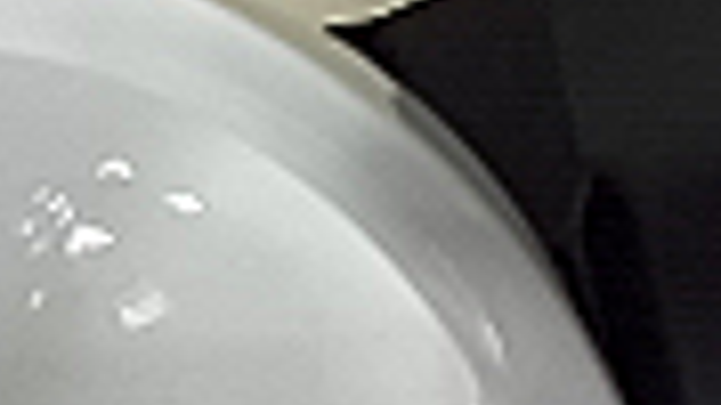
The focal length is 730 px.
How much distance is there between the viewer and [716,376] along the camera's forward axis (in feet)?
1.339

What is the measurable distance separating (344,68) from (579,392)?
0.071 m

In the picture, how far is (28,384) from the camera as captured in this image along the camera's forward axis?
0.185 metres

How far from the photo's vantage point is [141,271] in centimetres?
17.6

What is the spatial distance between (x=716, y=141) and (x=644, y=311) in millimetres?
110

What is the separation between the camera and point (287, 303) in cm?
17.0

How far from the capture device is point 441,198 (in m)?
0.122

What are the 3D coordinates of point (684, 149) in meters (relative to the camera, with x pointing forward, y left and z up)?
(0.429, -0.196, 0.032)

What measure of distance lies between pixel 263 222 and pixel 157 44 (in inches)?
2.27

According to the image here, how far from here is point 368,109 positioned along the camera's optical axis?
0.120m

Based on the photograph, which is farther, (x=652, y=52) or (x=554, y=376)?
(x=652, y=52)

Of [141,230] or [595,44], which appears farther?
[595,44]

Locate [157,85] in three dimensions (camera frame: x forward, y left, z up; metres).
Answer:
(0.124, 0.034, 0.020)

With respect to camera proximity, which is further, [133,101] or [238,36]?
[133,101]

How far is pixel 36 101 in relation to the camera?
15.7 centimetres

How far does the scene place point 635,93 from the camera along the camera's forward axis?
0.448m

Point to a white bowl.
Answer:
[76,263]
